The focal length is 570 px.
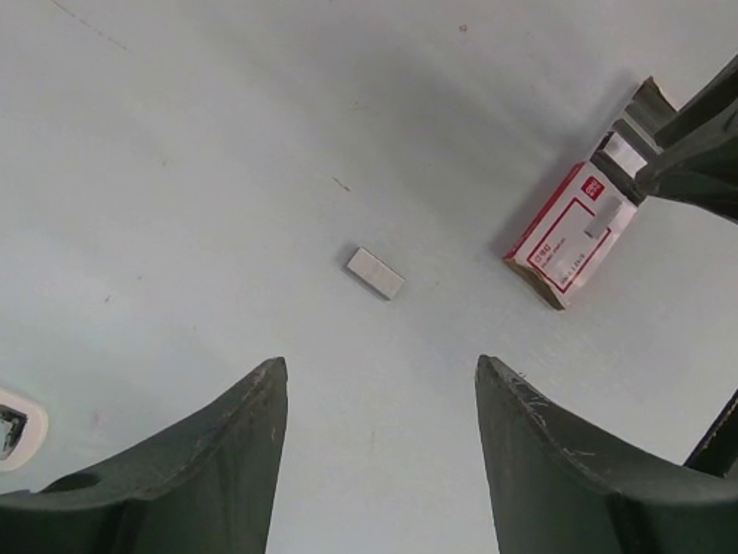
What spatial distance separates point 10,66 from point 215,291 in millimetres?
127

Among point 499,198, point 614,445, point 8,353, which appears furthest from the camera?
point 499,198

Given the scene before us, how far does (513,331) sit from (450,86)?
12.9 cm

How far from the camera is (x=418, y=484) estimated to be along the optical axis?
0.899ft

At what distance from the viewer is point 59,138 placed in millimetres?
254

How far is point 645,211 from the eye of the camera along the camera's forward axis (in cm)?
31.2

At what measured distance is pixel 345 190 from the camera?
279mm

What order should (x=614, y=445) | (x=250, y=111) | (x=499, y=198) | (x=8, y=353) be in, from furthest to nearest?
1. (x=499, y=198)
2. (x=250, y=111)
3. (x=8, y=353)
4. (x=614, y=445)

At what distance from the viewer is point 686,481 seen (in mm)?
69

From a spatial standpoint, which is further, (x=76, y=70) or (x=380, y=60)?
(x=380, y=60)

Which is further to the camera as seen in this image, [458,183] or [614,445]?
[458,183]

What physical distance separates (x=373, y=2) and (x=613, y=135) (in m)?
0.144

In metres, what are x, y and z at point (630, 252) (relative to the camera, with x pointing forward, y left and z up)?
(0.308, -0.144, 0.014)

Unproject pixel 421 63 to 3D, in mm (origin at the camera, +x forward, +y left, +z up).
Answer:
(293, -27, 108)

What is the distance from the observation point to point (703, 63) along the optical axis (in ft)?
1.087

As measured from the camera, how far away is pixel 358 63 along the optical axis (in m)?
0.286

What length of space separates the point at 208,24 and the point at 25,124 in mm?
91

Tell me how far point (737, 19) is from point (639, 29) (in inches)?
2.79

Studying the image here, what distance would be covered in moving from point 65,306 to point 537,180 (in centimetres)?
23.5

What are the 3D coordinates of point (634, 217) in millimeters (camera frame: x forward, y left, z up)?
(310, -147, 33)

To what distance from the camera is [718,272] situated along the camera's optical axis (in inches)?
12.57

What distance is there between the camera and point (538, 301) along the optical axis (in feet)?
0.967

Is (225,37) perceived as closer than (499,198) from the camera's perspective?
Yes
